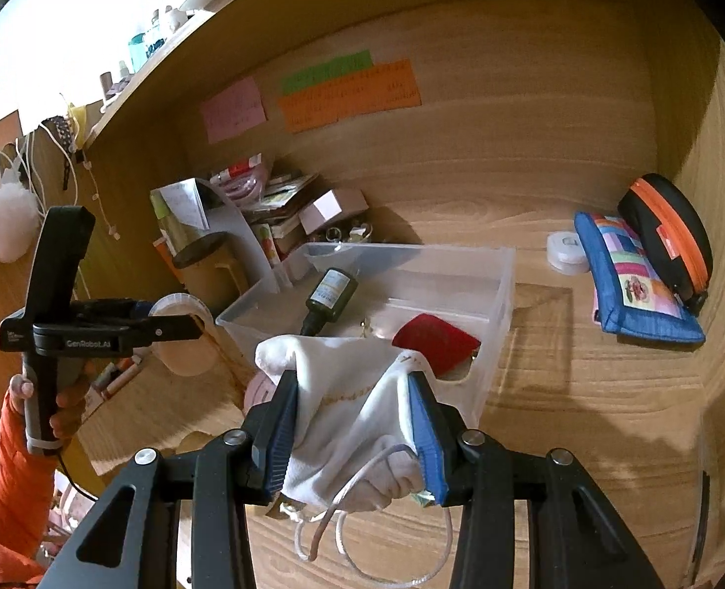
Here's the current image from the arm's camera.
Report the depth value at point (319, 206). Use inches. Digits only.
15.5

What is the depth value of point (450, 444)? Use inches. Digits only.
2.9

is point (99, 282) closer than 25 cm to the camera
no

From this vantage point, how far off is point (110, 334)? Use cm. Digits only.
13.9

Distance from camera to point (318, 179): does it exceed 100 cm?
no

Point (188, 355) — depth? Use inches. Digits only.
8.2

